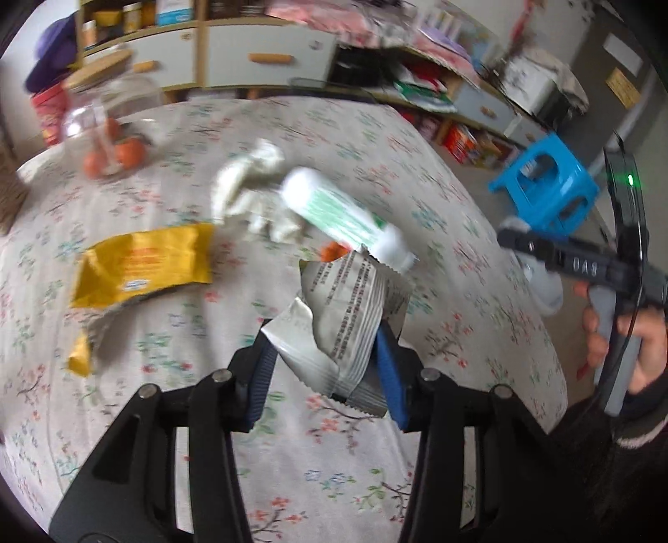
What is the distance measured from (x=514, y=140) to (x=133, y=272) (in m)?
1.67

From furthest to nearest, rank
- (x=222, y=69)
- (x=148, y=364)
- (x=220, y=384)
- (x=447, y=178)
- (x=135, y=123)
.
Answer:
1. (x=222, y=69)
2. (x=447, y=178)
3. (x=135, y=123)
4. (x=148, y=364)
5. (x=220, y=384)

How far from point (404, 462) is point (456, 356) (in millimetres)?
103

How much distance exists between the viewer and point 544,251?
5.49 inches

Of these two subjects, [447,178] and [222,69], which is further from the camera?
[222,69]

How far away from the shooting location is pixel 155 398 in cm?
6.0

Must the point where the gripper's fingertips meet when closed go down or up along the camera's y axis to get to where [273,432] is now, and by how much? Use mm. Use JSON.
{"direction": "down", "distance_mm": 76}

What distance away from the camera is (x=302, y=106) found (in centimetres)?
34.1

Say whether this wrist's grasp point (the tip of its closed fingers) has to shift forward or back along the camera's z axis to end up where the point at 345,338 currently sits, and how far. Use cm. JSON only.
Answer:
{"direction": "back", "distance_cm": 2.8}

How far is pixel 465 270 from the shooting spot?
25.1 cm

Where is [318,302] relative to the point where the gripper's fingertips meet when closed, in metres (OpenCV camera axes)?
(-0.002, -0.017, -0.018)

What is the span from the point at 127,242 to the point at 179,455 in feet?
0.53

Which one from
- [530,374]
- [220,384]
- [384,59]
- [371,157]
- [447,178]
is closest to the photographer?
[220,384]

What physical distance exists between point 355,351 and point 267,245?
0.13m

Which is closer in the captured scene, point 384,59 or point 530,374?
point 530,374

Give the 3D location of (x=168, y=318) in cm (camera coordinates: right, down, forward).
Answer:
(-11.1, 4.0, 15.5)

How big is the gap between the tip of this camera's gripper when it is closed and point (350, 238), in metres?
0.08

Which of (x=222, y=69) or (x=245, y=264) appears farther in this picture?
(x=222, y=69)

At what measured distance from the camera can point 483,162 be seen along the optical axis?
1.05 meters

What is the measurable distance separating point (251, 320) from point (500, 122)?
140.5cm

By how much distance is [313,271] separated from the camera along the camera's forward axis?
4.95 inches

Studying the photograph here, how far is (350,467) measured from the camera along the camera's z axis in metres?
0.14

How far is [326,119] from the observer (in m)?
0.33

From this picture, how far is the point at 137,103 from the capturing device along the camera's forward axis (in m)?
0.17

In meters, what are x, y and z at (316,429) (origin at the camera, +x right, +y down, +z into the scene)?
(-0.006, 0.111, 0.146)

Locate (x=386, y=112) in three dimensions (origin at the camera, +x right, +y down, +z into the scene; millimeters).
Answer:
(113, -273, 398)
